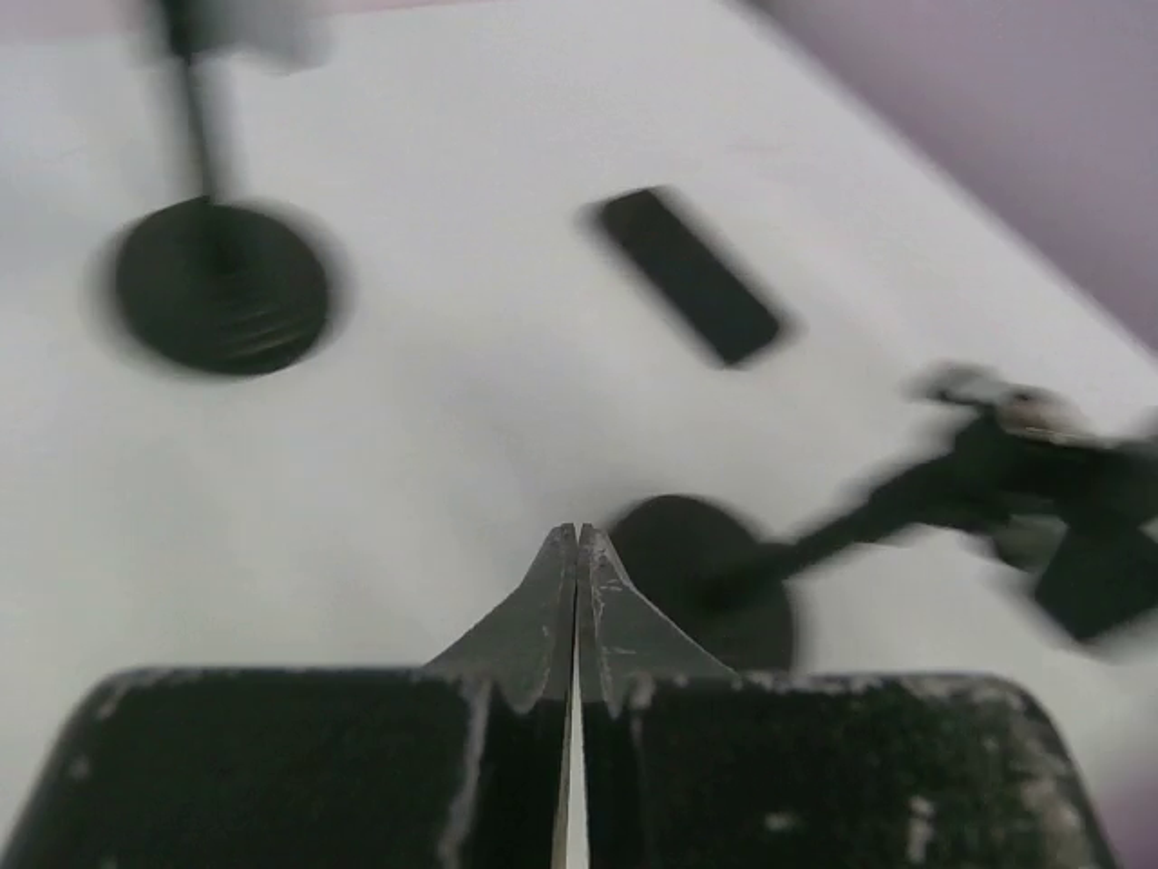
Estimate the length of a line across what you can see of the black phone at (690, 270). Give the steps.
Actual size ≈ 14.4 cm
Edges: (620, 195), (762, 348)
Size in the image = √((762 - 620)² + (348 - 195)²) = 209 px
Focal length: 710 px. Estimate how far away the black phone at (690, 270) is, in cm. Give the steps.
Distance = focal length · actual size / size in the image = 710 · 14.4 / 209 = 48.9 cm
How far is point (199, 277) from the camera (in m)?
0.341
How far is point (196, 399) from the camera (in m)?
0.326
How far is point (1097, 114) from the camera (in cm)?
59.6
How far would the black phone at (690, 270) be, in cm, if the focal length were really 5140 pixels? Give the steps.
Distance = focal length · actual size / size in the image = 5140 · 14.4 / 209 = 354.1 cm
